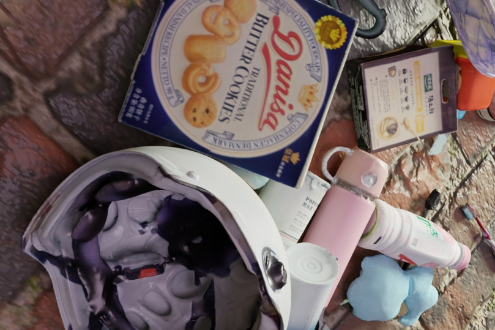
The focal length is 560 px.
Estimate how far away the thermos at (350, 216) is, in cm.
70.8
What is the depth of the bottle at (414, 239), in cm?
78.8
